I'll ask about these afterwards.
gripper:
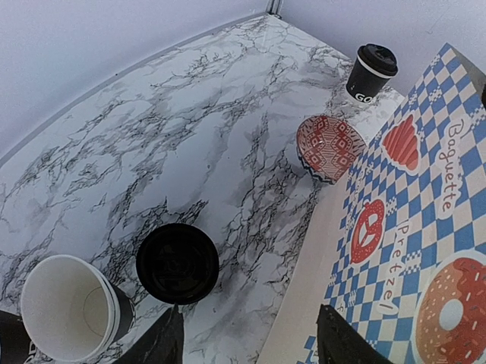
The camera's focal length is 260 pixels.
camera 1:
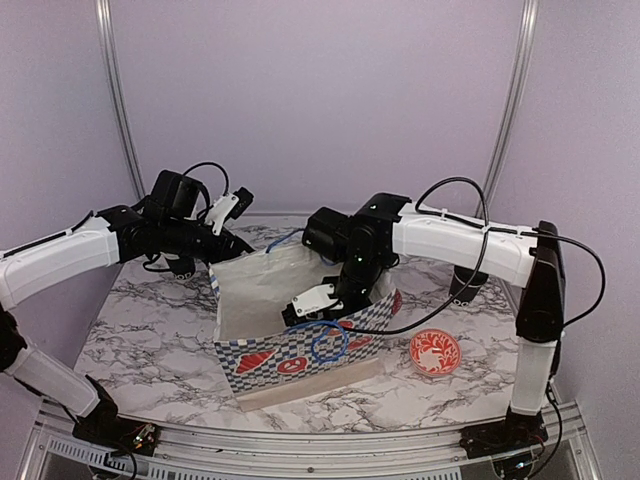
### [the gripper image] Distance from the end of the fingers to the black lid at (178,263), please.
199 mm

